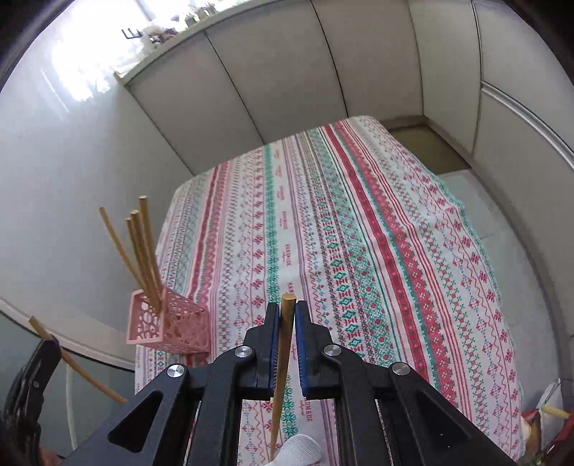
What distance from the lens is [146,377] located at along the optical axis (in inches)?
11.24

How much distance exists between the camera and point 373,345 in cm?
22.4

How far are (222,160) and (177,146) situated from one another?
24.0cm

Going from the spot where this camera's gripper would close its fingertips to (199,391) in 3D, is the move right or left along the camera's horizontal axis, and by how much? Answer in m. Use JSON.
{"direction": "left", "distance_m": 0.033}

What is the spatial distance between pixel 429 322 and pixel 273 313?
0.206m

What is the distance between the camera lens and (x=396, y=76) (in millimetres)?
641

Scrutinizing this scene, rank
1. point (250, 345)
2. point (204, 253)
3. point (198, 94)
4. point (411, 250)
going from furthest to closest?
point (198, 94) > point (204, 253) > point (411, 250) > point (250, 345)

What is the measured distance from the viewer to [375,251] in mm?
280

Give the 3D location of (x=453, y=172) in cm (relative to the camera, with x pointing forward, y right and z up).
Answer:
(66.7, 67.1, 32.3)

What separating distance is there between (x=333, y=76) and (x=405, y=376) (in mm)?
976

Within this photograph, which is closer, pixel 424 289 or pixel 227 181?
pixel 424 289

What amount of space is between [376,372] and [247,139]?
39.99 inches

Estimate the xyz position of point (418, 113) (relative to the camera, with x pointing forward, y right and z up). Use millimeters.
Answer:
(791, 644, 682)

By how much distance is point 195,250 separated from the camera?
0.409 m

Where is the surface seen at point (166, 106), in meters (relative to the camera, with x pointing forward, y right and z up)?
(0.683, -0.515, 0.618)

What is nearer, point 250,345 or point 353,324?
point 250,345

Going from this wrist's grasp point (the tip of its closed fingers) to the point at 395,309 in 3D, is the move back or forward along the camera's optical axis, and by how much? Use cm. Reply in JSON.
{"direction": "forward", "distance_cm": 10.6}

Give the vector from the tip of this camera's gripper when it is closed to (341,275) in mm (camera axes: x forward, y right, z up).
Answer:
(152, 68, 6)

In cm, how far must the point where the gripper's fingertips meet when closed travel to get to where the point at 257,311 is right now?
17.7

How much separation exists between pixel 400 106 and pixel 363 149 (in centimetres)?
70.4

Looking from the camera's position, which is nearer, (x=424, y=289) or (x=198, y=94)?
(x=424, y=289)

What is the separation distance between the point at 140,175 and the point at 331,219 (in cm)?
73.0

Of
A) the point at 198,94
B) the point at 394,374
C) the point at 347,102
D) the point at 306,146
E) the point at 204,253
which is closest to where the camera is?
the point at 394,374

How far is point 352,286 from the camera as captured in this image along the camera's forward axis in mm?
270

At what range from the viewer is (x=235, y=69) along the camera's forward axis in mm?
614

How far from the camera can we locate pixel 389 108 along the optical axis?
0.787 m

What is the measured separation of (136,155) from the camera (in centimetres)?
63.4
